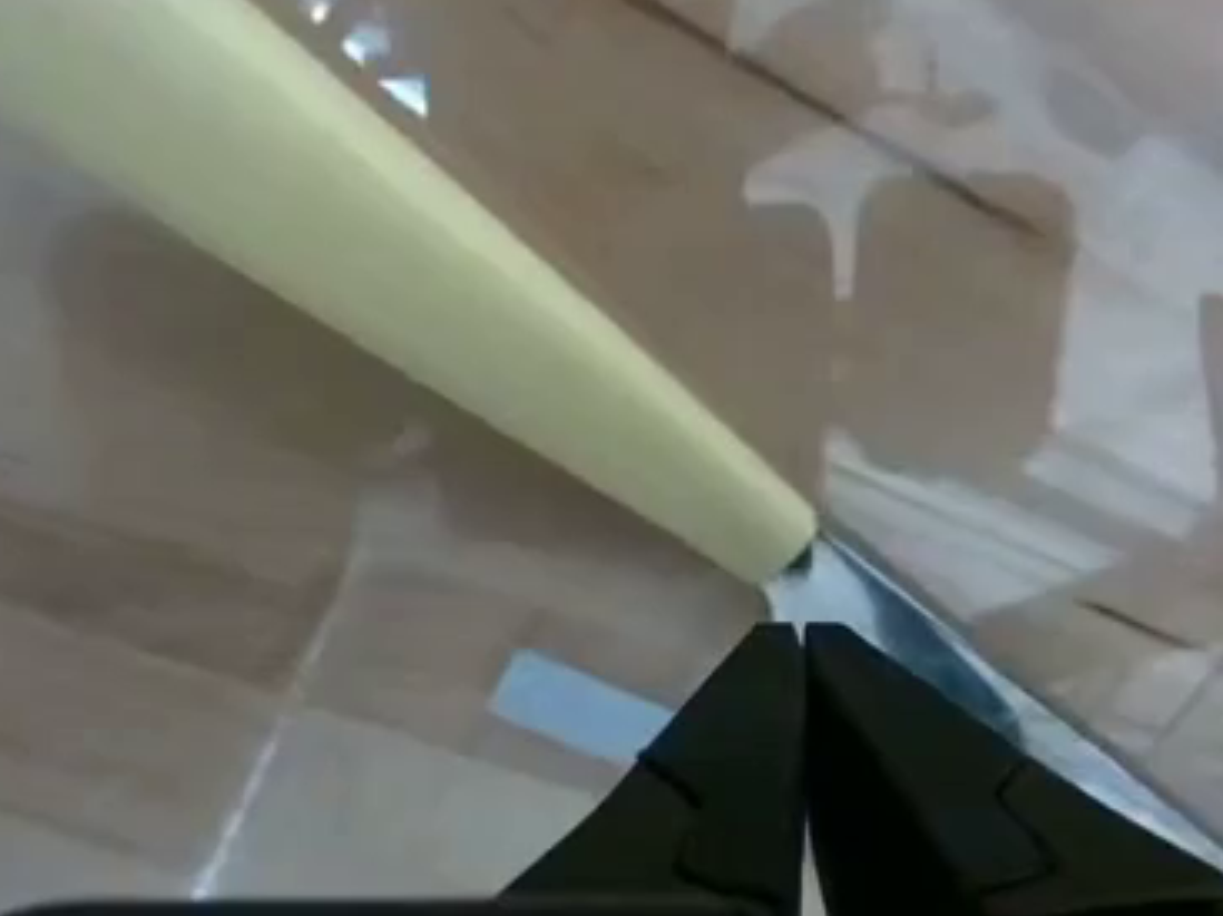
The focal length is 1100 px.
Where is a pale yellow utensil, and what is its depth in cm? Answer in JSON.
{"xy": [292, 185], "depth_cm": 9.6}
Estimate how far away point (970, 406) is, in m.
0.122
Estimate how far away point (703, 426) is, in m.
0.115
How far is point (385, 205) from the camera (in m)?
0.098
